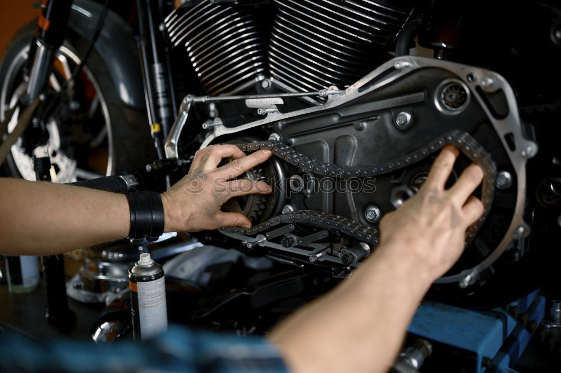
Looking through the camera, the drive chain seen at <368, 170> is about 43.5 inches away.
Looking through the camera, the spray can seen at <147, 298> is about 45.7 inches away.
Along the camera's viewing axis, the black wristband seen at <145, 216> is 44.0 inches out.
The segment joining the drive chain seen at <368, 170> and the black wristband seen at <145, 216> has a length of 14.2 inches.
Of the pair the spot at pixel <508, 171> and the spot at pixel <401, 303>, the one farther out is the spot at pixel <508, 171>.
The spot at pixel <461, 34> has a depth from the camera of 42.7 inches.
The depth of the spot at pixel <42, 205> is 40.6 inches.
